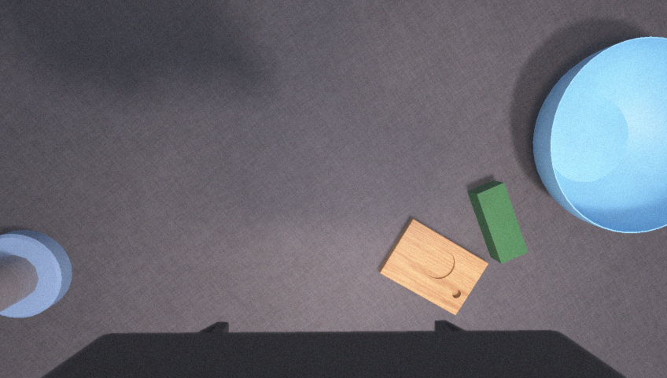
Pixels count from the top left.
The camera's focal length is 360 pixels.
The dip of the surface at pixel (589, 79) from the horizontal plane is 39 deg.
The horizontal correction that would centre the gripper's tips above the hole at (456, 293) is 19.5 cm.
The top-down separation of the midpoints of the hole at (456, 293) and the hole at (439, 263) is 4.3 cm.
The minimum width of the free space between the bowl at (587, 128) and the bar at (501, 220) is 3.4 cm.
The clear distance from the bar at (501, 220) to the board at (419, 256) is 0.8 cm.
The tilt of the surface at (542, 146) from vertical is 5 deg.
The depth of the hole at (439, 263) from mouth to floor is 0.3 cm.
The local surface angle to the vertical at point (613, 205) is 41 deg.
